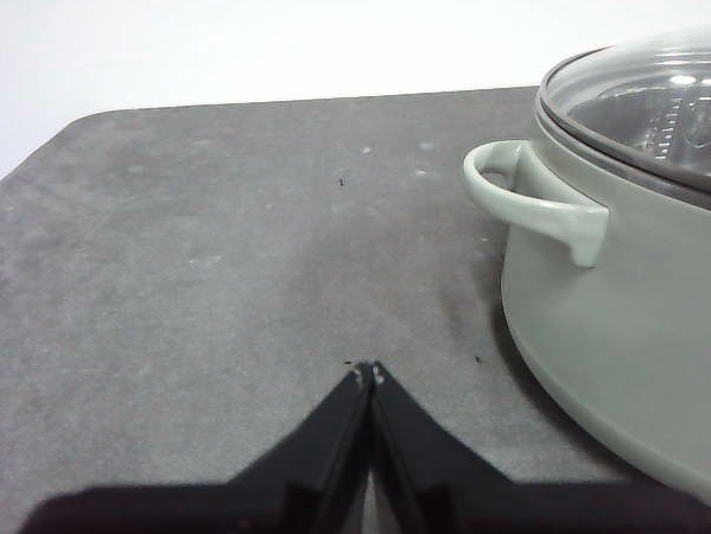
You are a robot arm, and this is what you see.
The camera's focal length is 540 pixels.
Question: How far does the steamer located at (627, 306) lie from the point of view of this shot? Measure in m. Leave out the unit.
Answer: 0.196

Question: If I'm looking through this camera, how far away is the point at (177, 381)? Measure in m. Leave out the unit.
Answer: 0.301

Question: Distance of the point at (54, 457) from the lens? Measure in m. Leave out the unit.
Answer: 0.264

Question: The point at (516, 147) or the point at (36, 228), which one's closer?
Answer: point at (516, 147)

Question: Give an estimate of the distance between the point at (54, 457) and the point at (177, 381). Measure in m. Leave out the unit.
Answer: 0.066

Question: So how far away from us is the point at (461, 258) in this picture? Measure in m. Leave out the unit.
Answer: 0.387

Question: Give me the depth of the point at (380, 101). Measure in m. Leave out the unit.
Answer: 0.714

